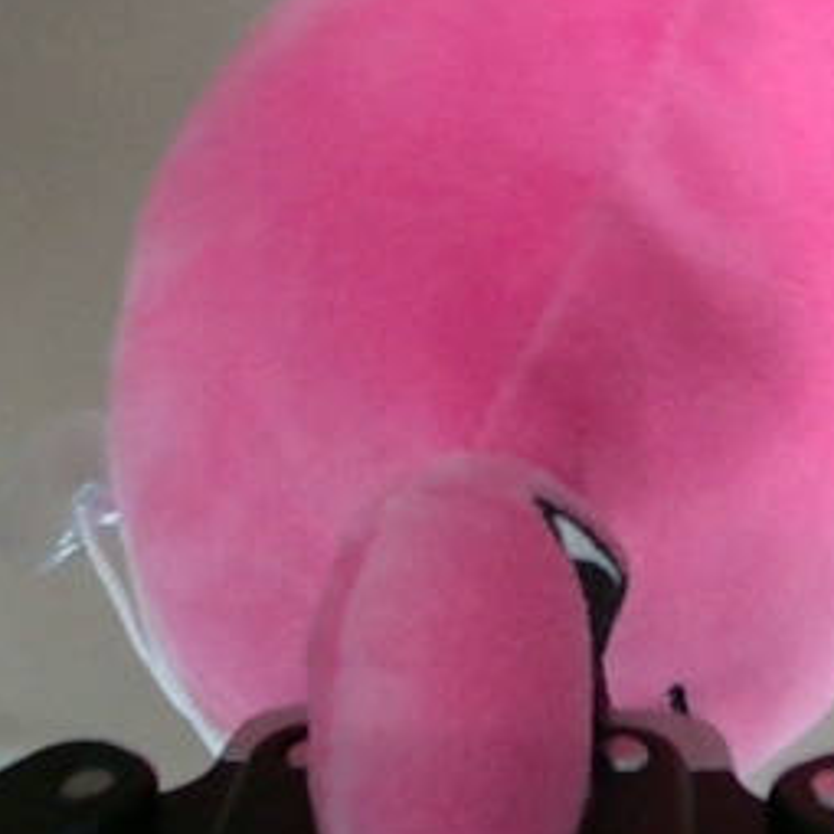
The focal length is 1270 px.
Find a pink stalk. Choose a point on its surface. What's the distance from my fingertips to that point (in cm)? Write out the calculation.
Where the fingertips would meet: at (499, 715), depth: about 16.4 cm
Pink stalk: at (449, 714), depth: about 10.4 cm
Ahead = object depth - fingertip depth = 10.4 - 16.4 = -6.0 cm
Right of the fingertips: about 0.0 cm
Down from the fingertips: about -2.3 cm
Distance = sqrt(ahead^2 + right^2 + down^2) = sqrt((-6.0)^2 + 0.0^2 + (-2.3)^2) = 6.4 cm
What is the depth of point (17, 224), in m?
0.58
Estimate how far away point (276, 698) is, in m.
0.17
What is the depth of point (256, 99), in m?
0.19
